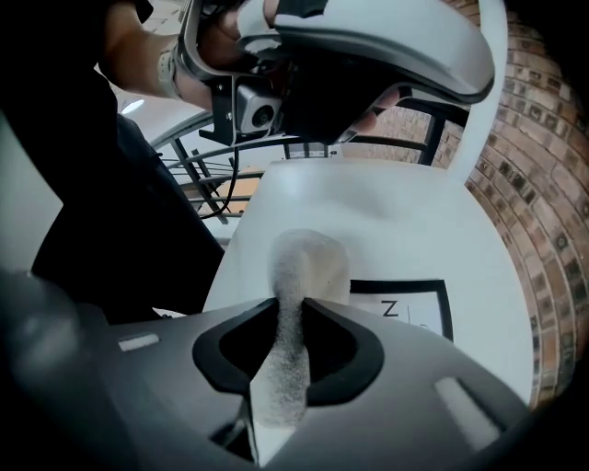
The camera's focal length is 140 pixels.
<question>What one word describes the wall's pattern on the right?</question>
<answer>Brick</answer>
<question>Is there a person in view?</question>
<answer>Yes, part of a person is visible.</answer>
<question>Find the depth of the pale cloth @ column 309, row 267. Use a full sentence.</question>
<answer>Seen from the camera, the pale cloth @ column 309, row 267 lies at a depth of 5 in.</answer>
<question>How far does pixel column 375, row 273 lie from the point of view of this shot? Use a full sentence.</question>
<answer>The range from the camera to pixel column 375, row 273 is 6 in.</answer>
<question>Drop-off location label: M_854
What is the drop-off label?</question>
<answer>It is M_854.</answer>
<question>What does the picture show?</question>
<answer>A gripper holds a pale, fuzzy piece of material over a white surface, with a person holding another device behind it.</answer>
